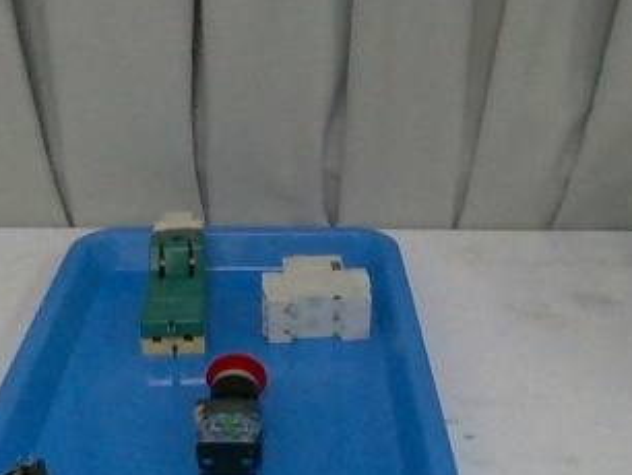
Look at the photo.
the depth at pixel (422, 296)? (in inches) Roughly 25.5 in from the viewpoint.
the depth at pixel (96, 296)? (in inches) Roughly 25.0 in from the viewpoint.
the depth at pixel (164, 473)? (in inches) Roughly 18.4 in from the viewpoint.
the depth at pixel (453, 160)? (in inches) Roughly 27.6 in from the viewpoint.
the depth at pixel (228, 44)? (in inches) Roughly 25.5 in from the viewpoint.
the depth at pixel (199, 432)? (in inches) Roughly 17.8 in from the viewpoint.
